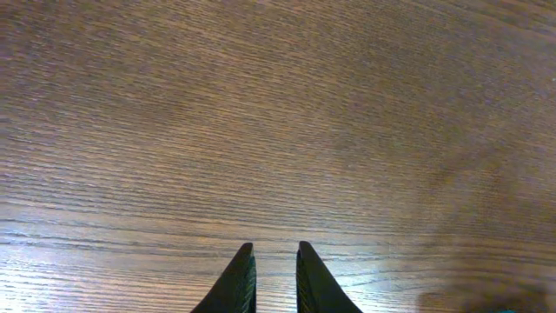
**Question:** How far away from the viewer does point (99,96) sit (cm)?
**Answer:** 13.3 cm

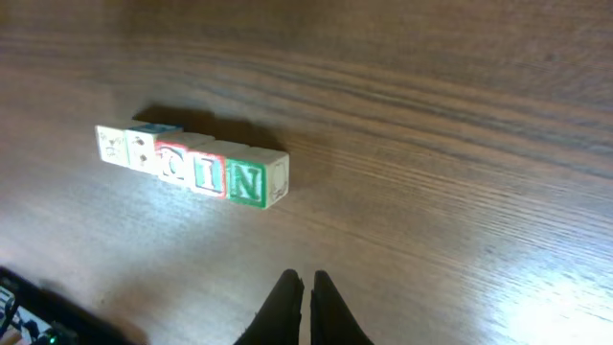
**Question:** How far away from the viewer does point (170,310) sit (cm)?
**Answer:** 32.4 cm

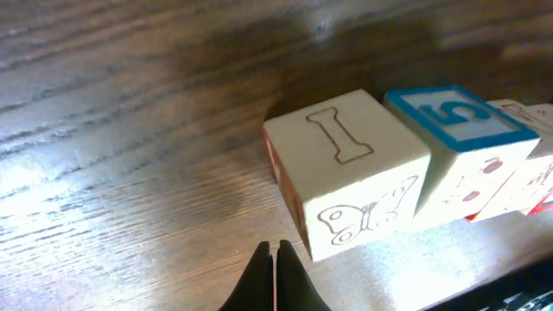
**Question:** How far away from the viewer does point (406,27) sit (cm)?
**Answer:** 7.2 cm

